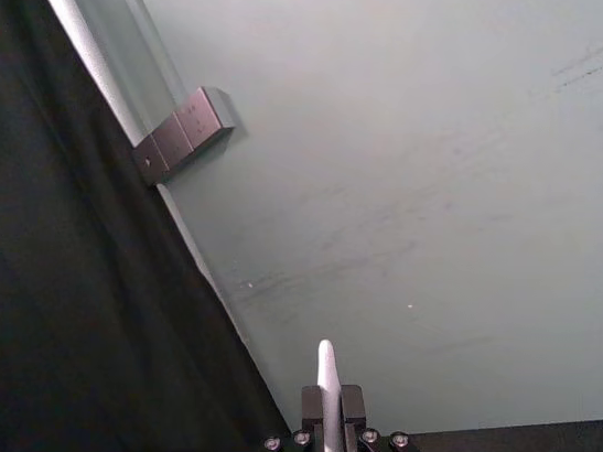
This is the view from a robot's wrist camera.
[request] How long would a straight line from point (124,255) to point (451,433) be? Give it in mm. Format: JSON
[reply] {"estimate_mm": 749}
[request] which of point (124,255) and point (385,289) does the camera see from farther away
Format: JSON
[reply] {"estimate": "point (124,255)"}
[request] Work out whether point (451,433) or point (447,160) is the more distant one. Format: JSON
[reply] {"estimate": "point (447,160)"}
